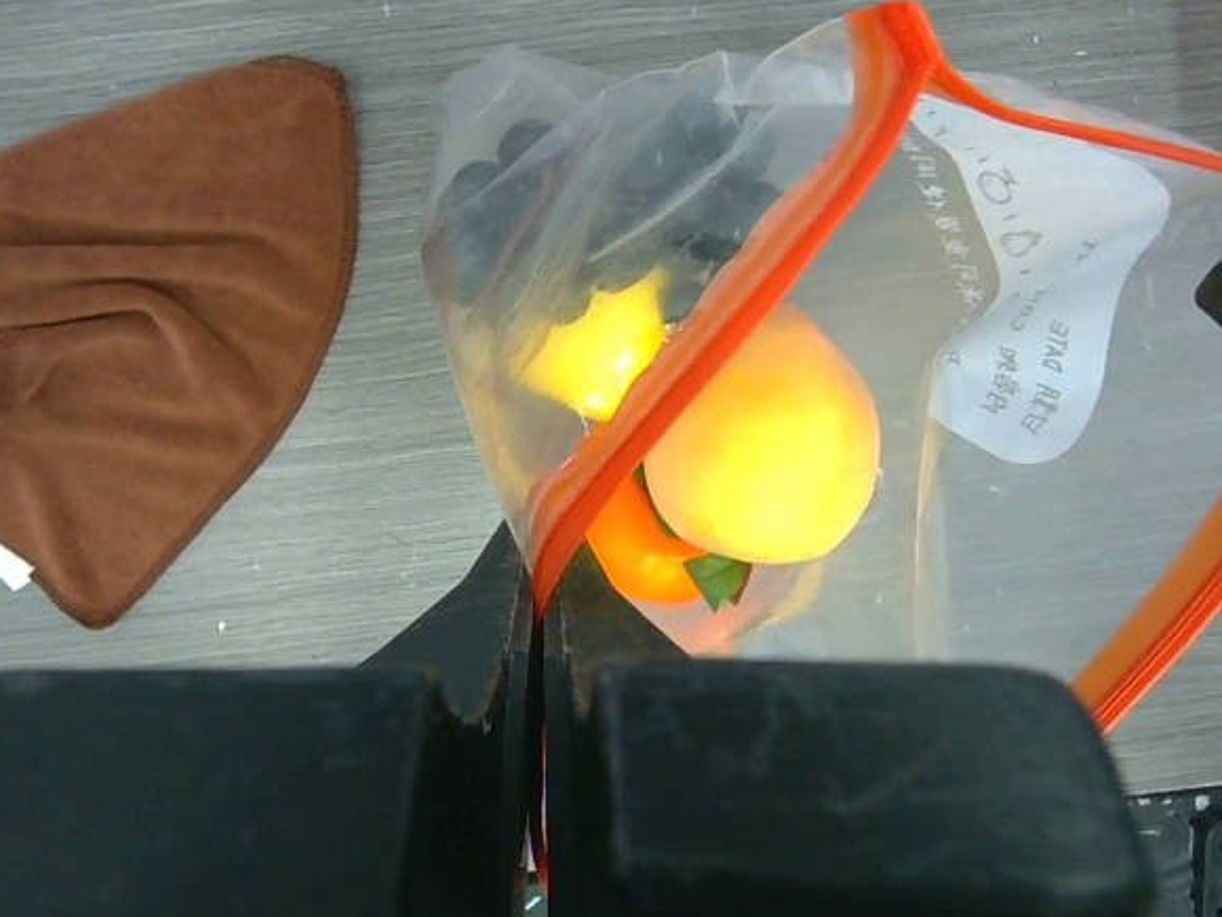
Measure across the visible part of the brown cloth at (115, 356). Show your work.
Actual span ≈ 22.4 cm
Endpoints: (115, 108), (115, 620)
Apparent span = 620 − 108 = 512 px
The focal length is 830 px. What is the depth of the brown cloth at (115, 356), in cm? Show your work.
Distance from the camera = focal length × actual span ÷ apparent span = 830 × 22.4 ÷ 512 = 36.3 cm
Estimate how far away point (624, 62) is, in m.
0.347
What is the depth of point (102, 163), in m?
0.336
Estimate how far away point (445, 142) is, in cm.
35.0
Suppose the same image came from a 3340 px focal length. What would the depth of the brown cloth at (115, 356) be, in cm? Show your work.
Distance from the camera = focal length × actual span ÷ apparent span = 3340 × 22.4 ÷ 512 = 146.1 cm
